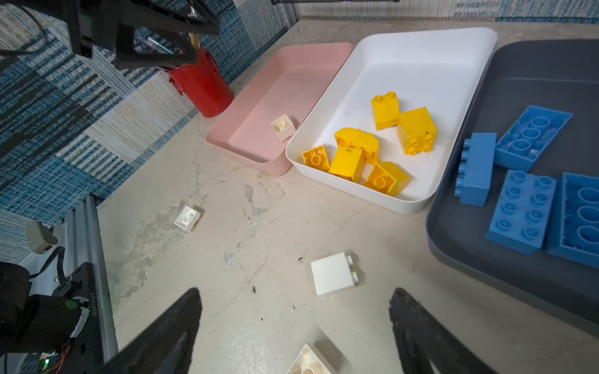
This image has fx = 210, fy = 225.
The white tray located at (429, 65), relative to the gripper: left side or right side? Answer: Right
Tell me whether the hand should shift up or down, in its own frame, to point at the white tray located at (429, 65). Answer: Up
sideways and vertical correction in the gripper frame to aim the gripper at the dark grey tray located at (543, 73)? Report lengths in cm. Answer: Right by 29.7 centimeters; up by 8.6 centimeters
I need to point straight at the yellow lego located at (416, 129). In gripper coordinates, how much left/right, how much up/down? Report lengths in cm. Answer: Right by 14.2 centimeters; up by 3.2 centimeters
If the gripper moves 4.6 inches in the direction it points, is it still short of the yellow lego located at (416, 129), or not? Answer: Yes
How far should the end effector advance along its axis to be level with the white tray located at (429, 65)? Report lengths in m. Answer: ~0.313 meters
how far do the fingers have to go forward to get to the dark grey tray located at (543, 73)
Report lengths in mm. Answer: ~214 millimeters
